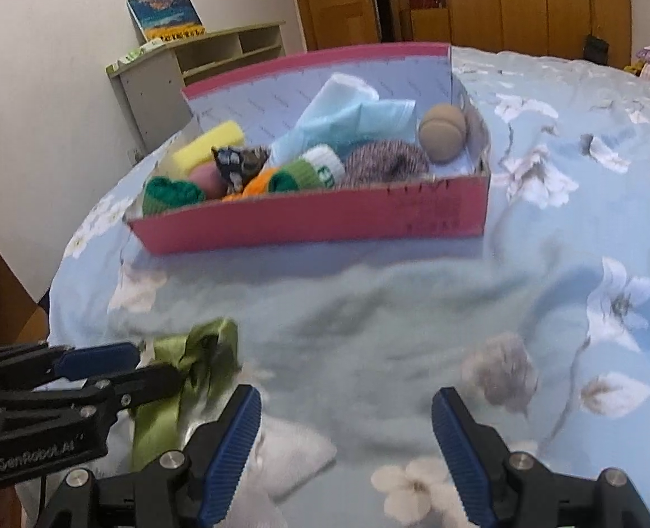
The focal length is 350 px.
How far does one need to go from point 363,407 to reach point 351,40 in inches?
137.72

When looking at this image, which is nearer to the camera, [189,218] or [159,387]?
[159,387]

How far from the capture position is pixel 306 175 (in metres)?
0.22

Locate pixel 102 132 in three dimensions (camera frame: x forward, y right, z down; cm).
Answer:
(126.0, -102.0, -63.4)

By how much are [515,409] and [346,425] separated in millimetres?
85

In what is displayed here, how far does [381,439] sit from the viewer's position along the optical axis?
147 millimetres

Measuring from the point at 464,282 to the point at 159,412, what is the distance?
0.604 ft

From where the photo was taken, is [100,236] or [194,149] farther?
[100,236]

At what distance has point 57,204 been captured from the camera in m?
1.10

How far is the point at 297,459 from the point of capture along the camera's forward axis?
13.4 centimetres

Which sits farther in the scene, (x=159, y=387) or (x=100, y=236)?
(x=100, y=236)

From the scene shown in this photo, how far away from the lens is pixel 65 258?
33.2cm

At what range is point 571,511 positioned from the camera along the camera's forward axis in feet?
0.16

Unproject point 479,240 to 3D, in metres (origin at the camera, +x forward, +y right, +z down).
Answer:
(0.213, 0.103, -0.018)

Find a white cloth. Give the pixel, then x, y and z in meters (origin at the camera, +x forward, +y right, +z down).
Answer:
(269, 487), at (0.124, -0.025, 0.095)

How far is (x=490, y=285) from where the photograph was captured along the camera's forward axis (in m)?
0.18

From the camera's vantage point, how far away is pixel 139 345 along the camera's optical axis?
0.22 metres

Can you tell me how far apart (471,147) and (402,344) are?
18.2 cm
